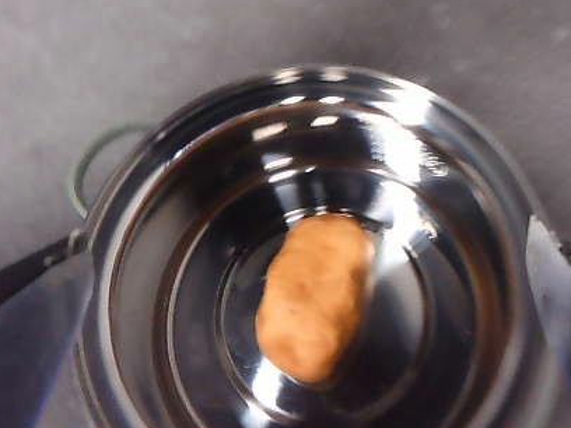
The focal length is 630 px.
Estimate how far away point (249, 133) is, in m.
0.37
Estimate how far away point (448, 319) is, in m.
0.37
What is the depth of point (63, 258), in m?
0.11
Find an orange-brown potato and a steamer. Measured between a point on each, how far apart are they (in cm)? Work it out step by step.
Orange-brown potato: pixel (315, 297), depth: about 33.3 cm
Steamer: pixel (318, 77), depth: about 35.5 cm
Difference across the image: about 11.8 cm
Depth difference = 35.5 - 33.3 = 2.2 cm
Total distance = sqrt(difference across the image^2 + depth difference^2) = sqrt(11.8^2 + 2.2^2) = 12.0 cm
